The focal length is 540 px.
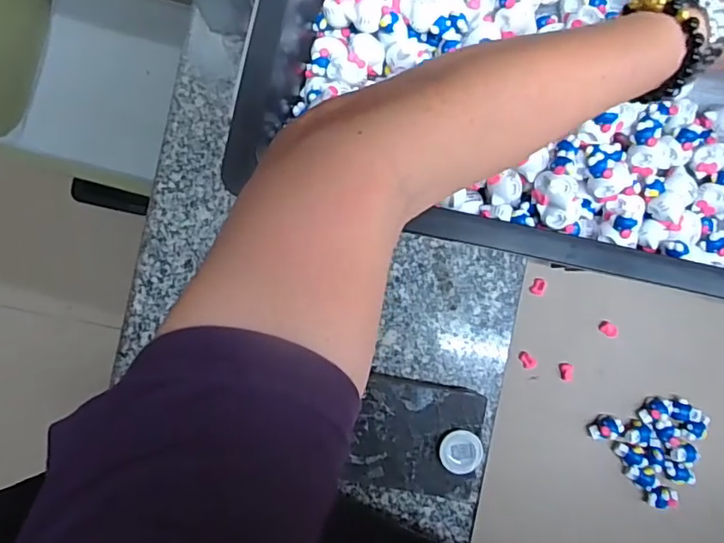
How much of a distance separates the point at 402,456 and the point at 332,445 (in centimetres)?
20.7

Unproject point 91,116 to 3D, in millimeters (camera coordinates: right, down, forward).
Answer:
(-474, -272, 939)

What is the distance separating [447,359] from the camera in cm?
39.4

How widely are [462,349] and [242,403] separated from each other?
25.5 cm

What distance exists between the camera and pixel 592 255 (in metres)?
0.30

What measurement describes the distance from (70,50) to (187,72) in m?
0.69

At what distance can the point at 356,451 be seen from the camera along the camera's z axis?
1.218 ft

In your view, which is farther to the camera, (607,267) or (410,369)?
(410,369)

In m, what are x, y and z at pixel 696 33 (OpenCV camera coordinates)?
(0.167, -0.119, 0.268)

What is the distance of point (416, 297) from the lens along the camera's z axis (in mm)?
395

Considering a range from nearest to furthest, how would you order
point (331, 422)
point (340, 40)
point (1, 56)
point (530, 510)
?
1. point (331, 422)
2. point (340, 40)
3. point (530, 510)
4. point (1, 56)

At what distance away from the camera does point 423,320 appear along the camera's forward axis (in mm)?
395

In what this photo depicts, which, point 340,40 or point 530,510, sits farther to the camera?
point 530,510

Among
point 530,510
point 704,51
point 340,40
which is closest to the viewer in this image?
point 704,51

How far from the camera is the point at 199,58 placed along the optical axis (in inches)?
15.77

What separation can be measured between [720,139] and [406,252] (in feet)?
0.77

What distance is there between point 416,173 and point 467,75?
0.162 ft

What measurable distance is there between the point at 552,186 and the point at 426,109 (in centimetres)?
14.3

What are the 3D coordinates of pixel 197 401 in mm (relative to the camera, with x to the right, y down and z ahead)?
(-50, 39, 163)

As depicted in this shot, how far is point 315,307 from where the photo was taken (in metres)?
0.19

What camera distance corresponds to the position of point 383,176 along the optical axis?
0.22 m

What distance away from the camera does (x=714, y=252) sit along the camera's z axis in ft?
1.20

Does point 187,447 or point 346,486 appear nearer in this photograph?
point 187,447
